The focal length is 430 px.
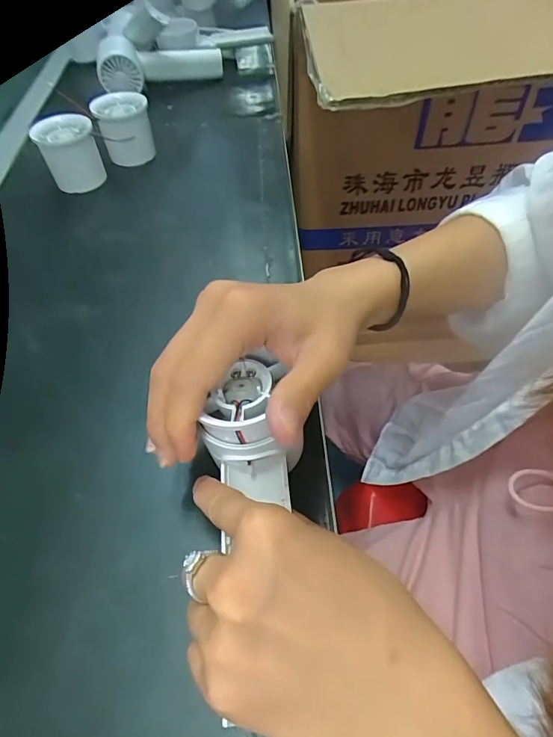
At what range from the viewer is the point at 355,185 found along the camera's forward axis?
51.9 centimetres

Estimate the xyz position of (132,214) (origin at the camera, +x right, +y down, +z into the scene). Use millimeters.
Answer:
(-139, -149, 410)

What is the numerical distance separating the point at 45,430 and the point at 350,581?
21.6 cm

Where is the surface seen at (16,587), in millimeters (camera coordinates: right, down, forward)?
(-136, 115, 222)

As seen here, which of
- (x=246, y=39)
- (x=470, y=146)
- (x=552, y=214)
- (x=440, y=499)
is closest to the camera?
(x=552, y=214)

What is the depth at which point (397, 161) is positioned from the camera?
491 mm

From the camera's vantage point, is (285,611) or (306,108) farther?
(306,108)

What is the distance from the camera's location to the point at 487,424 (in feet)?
1.071

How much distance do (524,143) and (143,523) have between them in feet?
1.806

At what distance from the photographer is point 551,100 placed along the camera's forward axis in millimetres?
443

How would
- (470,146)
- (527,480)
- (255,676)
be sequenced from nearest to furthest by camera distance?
(255,676) → (527,480) → (470,146)

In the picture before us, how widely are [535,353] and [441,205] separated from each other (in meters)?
0.341

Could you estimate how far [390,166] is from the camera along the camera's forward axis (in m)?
0.497

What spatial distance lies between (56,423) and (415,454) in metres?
0.343

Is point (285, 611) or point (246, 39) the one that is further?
point (246, 39)

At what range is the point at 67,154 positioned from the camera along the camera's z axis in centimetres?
40.3

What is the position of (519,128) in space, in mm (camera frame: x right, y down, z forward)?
(267, -264, 467)

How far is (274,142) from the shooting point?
0.483 meters

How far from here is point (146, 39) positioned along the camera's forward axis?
0.534 m

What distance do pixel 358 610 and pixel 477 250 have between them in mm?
222

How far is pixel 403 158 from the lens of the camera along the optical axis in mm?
488

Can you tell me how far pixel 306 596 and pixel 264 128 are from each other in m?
0.505

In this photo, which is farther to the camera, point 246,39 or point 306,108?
point 246,39
